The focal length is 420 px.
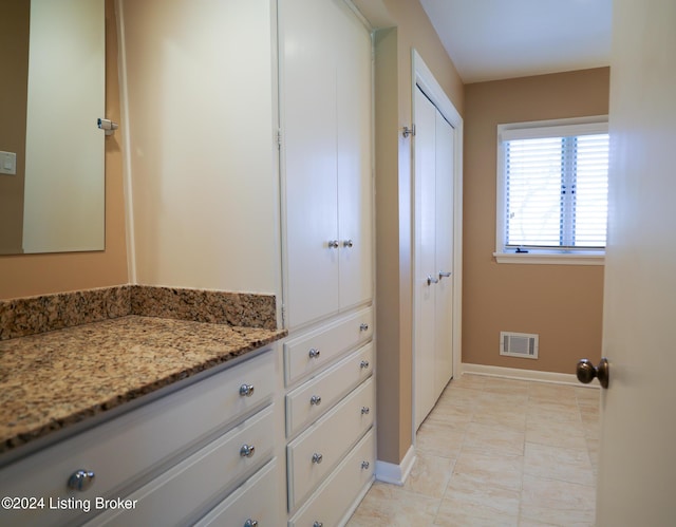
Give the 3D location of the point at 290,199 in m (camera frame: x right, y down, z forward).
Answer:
(-0.15, -0.21, 1.37)

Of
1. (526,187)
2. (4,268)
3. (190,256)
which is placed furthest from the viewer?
(526,187)

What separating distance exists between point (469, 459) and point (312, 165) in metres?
1.86

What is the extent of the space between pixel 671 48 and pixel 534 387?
3333mm

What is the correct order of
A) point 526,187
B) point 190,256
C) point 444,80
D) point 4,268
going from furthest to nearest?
point 526,187 → point 444,80 → point 190,256 → point 4,268

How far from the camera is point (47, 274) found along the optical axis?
128 cm

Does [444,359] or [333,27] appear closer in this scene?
[333,27]

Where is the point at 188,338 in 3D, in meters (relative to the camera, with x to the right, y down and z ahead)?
(-0.42, 0.21, 1.18)

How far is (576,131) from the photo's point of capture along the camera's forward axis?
3.37m

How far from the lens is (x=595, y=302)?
3375mm

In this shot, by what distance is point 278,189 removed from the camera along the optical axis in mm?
1312

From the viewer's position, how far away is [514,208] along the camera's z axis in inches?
142

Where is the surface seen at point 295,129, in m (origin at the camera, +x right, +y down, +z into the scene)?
(-0.14, -0.44, 1.39)

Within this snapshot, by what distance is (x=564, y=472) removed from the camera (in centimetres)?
221

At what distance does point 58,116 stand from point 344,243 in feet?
3.42

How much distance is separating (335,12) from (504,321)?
9.47ft

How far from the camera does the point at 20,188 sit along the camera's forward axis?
1.23 metres

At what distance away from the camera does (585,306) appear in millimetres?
3408

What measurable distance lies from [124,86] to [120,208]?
1.41 ft

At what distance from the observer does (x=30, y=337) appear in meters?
1.18

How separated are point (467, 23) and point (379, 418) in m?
2.36

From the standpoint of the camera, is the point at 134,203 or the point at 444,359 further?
the point at 444,359

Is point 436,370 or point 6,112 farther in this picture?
point 436,370
